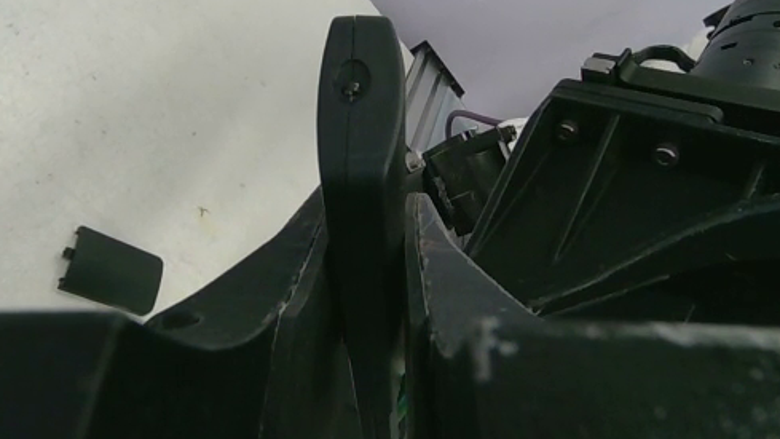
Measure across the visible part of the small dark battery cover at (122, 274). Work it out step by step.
True size ≈ 5.7 cm
Endpoints: (64, 255), (158, 286)
Apparent size = √((158 - 64)² + (286 - 255)²) = 99 px
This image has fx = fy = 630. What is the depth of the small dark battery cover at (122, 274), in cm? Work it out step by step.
Depth = focal length · true size / apparent size = 630 · 5.7 / 99 = 36.3 cm
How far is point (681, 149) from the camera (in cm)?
17.3
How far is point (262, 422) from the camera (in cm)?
5.9
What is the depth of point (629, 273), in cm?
15.9
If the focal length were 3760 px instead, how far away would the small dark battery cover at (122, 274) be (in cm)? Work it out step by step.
Depth = focal length · true size / apparent size = 3760 · 5.7 / 99 = 216.5 cm
